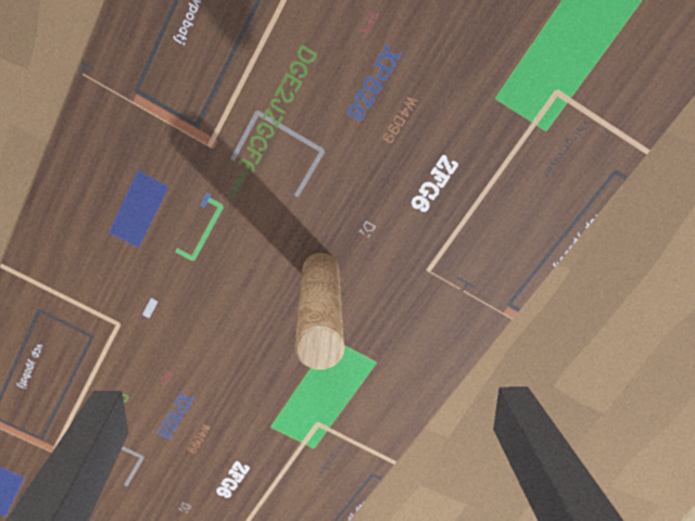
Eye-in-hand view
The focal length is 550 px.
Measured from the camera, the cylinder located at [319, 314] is 21 cm away.
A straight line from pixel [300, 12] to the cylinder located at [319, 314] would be 13 cm long.
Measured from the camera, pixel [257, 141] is 25 cm away.
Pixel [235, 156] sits 25 cm from the camera.
